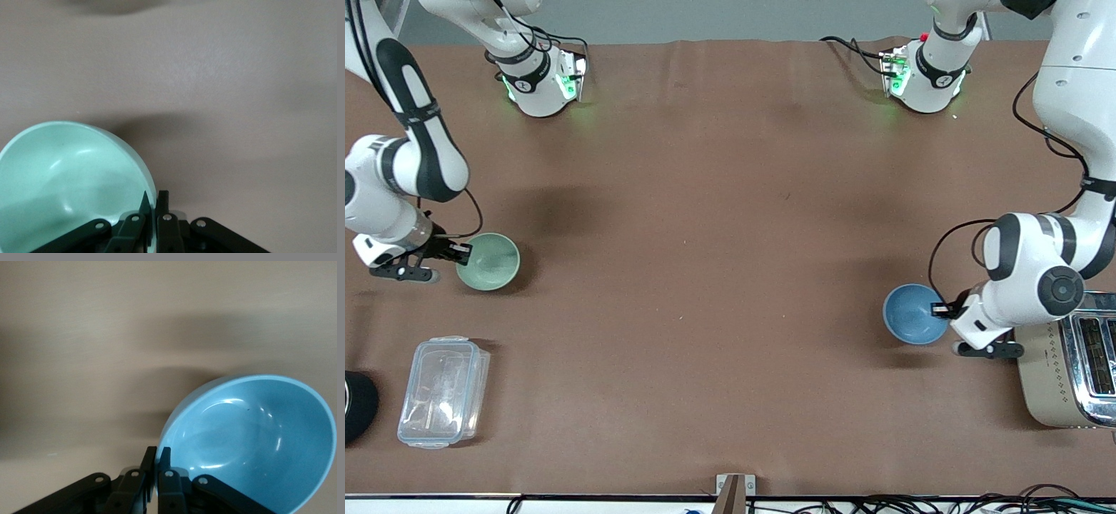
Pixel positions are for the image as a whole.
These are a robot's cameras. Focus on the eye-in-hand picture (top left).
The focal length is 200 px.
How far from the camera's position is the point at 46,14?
19.5 centimetres

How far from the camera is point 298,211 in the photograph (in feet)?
0.752

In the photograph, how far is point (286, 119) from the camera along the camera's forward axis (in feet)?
0.700

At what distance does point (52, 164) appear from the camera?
17.8 centimetres

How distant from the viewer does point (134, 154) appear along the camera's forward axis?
6.00 inches

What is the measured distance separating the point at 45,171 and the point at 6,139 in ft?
0.253

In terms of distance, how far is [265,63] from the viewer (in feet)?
0.671

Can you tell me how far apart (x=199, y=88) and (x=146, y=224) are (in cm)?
13.9

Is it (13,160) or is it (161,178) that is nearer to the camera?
(13,160)

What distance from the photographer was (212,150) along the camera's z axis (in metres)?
0.217

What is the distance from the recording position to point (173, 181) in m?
0.222

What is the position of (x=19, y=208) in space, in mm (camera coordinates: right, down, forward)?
(-122, 66, 163)

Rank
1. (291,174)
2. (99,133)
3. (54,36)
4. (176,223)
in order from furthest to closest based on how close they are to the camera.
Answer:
(291,174)
(54,36)
(99,133)
(176,223)

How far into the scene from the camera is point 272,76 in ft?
0.678

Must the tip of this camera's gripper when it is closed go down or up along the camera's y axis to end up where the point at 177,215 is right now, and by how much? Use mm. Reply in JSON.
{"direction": "down", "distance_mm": 28}

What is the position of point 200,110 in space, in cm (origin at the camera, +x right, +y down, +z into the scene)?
(3.2, -1.8, 21.1)

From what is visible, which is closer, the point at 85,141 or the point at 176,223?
the point at 176,223

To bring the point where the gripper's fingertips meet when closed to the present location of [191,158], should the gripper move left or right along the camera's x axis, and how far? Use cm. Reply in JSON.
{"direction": "right", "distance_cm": 3.4}

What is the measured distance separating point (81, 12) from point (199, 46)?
11.9 centimetres

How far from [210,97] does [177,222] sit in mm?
132

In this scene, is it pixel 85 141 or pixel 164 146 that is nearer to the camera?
pixel 85 141

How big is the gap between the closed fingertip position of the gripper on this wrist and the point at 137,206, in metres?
0.037

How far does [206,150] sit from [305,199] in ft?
0.416

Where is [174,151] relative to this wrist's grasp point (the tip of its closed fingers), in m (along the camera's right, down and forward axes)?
(0.016, -0.034, 0.053)

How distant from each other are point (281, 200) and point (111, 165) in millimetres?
190

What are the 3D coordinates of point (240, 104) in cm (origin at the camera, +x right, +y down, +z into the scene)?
(7.4, -2.3, 21.1)

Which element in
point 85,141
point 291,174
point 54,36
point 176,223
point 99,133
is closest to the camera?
point 176,223
